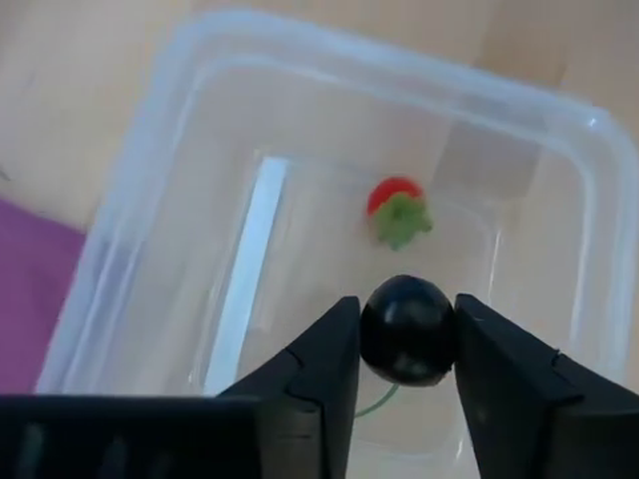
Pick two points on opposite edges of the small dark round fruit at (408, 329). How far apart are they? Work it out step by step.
True span ≈ 2.5 cm
Edges: (408, 276), (408, 385)
Span in the image = 385 − 276 = 109 px
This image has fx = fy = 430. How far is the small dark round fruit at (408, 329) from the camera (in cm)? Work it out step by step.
Depth = focal length × true span ÷ span in the image = 430 × 2.5 ÷ 109 = 9.9 cm
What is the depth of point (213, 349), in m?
0.184
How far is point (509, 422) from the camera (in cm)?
7.1
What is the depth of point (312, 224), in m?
0.198
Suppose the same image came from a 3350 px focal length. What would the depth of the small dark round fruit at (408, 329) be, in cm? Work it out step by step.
Depth = focal length × true span ÷ span in the image = 3350 × 2.5 ÷ 109 = 76.8 cm
